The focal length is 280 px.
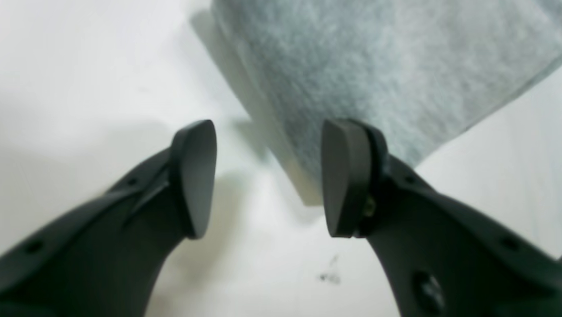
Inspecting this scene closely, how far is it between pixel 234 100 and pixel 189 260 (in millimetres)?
104

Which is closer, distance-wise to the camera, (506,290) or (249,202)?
(506,290)

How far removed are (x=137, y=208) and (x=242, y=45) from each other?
3.78 inches

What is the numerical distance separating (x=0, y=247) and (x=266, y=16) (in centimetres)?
21.1

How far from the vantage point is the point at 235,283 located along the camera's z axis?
176 mm

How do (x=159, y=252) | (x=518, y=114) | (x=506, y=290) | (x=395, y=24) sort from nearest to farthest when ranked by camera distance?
(x=506, y=290) → (x=159, y=252) → (x=395, y=24) → (x=518, y=114)

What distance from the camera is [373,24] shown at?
127 millimetres

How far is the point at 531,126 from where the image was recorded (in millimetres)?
179

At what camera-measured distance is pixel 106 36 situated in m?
0.164

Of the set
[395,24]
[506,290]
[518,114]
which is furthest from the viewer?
[518,114]

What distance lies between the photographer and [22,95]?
163 millimetres

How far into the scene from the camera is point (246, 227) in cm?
17.3

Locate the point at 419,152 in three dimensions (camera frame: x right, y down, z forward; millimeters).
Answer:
(73, -3, 147)

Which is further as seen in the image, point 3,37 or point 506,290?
point 3,37

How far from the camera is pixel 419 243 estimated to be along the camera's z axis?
0.071m

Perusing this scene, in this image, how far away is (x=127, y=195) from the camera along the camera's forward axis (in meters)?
0.071

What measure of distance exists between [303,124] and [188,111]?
0.072m

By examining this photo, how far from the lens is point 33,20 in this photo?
0.161 m

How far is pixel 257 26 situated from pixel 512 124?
0.564 ft

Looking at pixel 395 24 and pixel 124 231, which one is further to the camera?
pixel 395 24

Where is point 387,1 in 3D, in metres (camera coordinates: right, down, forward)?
(0.049, -0.072, 0.125)

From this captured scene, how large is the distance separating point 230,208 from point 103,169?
82mm

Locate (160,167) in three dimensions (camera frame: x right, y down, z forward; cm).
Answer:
(-3.8, 0.3, 8.6)
